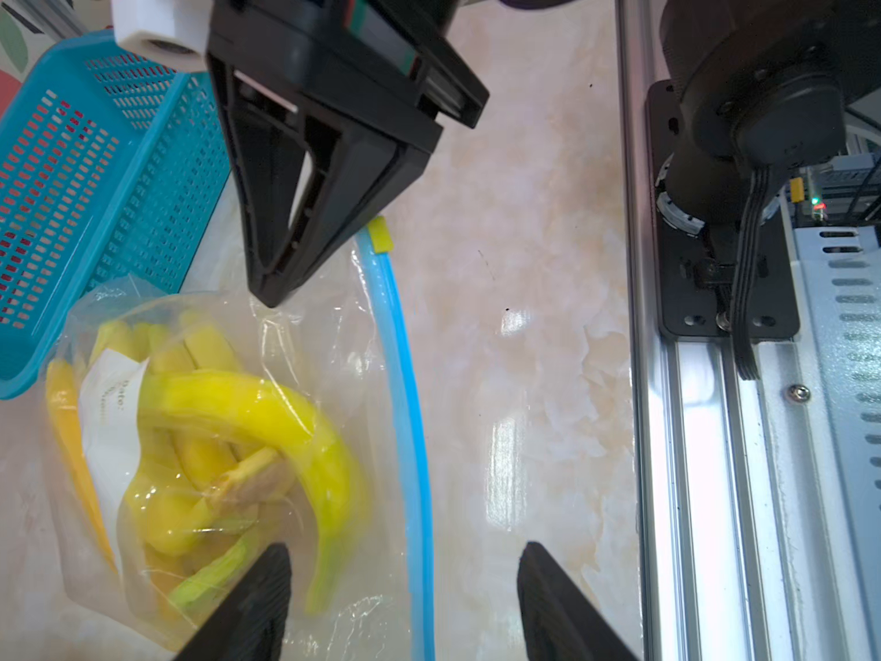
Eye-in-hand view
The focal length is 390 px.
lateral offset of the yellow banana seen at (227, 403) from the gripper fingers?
Left by 8.4 centimetres
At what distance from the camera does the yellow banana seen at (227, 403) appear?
18.2 centimetres
